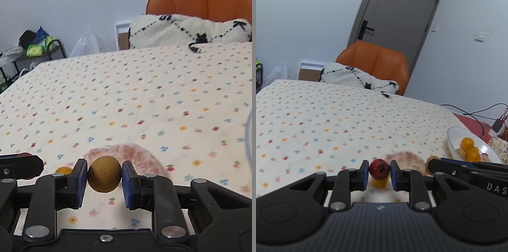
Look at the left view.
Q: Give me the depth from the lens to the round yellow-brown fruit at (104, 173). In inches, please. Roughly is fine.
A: 5 inches
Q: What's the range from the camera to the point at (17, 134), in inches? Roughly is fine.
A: 13 inches
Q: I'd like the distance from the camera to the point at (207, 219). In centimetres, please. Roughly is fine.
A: 7 centimetres
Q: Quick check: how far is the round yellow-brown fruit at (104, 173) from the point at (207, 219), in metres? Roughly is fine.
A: 0.07 metres
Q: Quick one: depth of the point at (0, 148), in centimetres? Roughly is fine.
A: 30 centimetres
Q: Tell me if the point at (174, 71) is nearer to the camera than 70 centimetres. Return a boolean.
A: true
